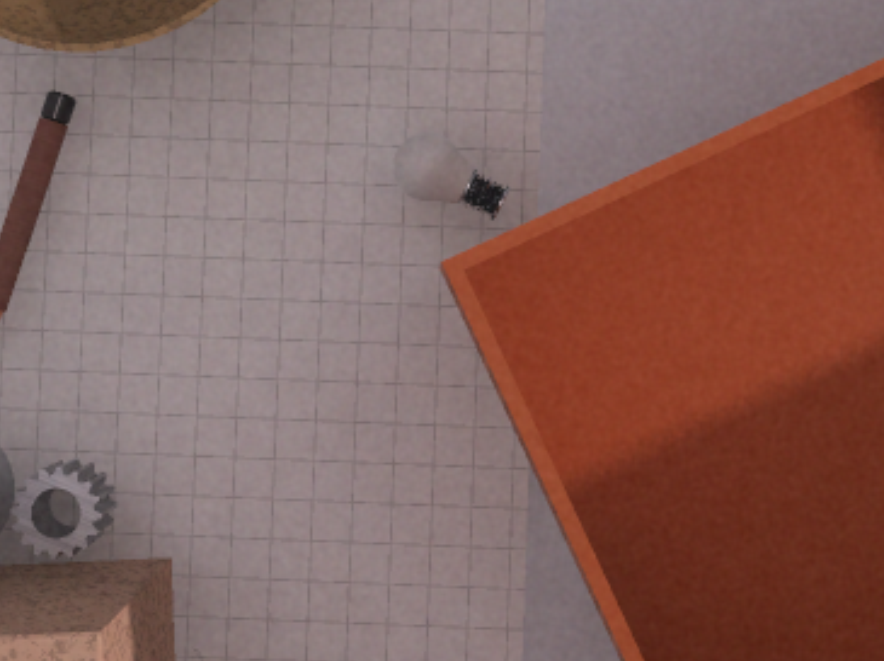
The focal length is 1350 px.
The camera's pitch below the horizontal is 88°.
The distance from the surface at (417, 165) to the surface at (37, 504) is 15.3 centimetres.
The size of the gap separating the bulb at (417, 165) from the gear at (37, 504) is 12.7 centimetres.
